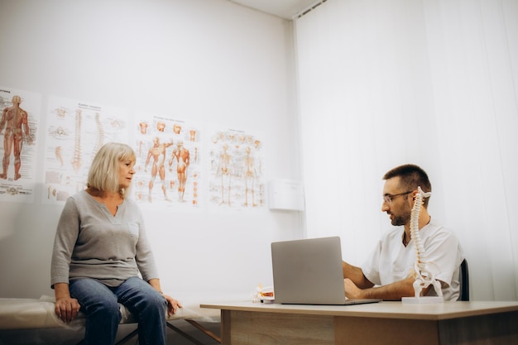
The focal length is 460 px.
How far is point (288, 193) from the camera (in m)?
3.785
